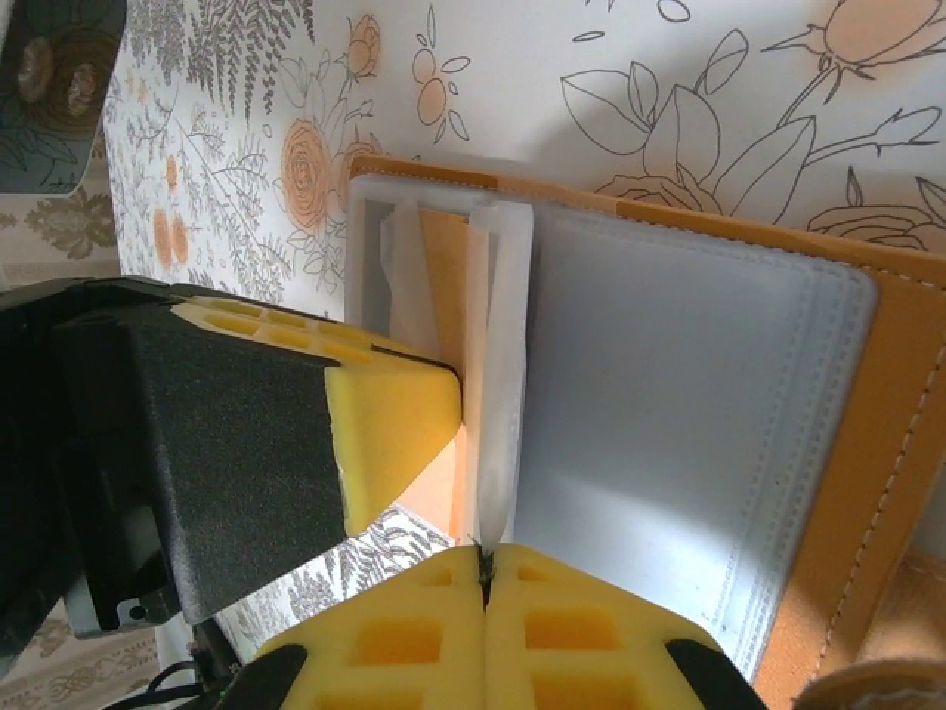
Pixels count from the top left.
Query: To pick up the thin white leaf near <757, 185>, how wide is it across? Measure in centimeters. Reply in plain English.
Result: The thin white leaf near <757, 185> has a width of 1.0 cm.
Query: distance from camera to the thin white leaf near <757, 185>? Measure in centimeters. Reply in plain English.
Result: The image puts the thin white leaf near <757, 185> at a depth of 9.7 cm.
